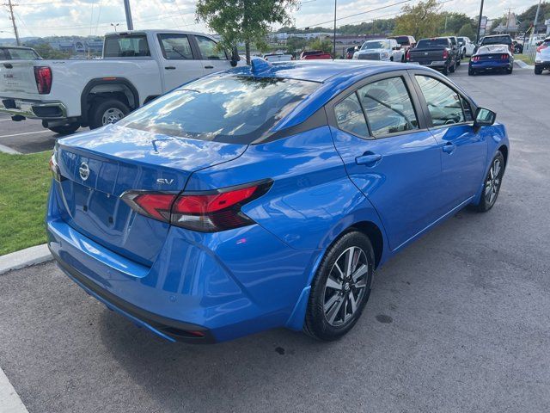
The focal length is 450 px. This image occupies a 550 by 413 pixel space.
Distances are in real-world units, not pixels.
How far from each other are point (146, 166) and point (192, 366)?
49.0 inches

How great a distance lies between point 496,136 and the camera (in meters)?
4.67

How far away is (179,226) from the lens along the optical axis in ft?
6.84

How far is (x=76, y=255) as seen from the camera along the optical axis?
256cm

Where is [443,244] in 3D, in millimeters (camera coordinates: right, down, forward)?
(1597, 363, 4270)

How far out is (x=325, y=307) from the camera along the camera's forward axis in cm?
269

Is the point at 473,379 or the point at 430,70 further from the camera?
the point at 430,70

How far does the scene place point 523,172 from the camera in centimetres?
651

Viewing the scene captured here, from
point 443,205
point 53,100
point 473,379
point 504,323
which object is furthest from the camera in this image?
point 53,100

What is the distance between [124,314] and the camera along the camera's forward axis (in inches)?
92.4

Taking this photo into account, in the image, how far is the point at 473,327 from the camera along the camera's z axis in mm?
3014

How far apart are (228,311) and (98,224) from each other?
2.98 feet

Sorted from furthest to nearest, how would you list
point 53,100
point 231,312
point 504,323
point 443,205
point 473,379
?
point 53,100
point 443,205
point 504,323
point 473,379
point 231,312

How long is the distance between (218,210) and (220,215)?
0.03 meters

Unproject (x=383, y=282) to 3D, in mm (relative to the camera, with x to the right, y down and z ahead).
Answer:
(872, 610, 3604)

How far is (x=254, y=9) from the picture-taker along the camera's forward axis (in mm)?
10758

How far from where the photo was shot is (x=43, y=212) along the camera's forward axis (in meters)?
4.82

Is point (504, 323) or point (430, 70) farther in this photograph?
point (430, 70)

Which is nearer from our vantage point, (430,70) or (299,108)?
(299,108)

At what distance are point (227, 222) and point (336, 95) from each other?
121 centimetres

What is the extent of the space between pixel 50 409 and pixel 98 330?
68cm

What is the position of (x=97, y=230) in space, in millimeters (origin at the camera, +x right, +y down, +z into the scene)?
(-981, 131, 2482)

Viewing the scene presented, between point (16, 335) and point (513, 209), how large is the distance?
499 cm
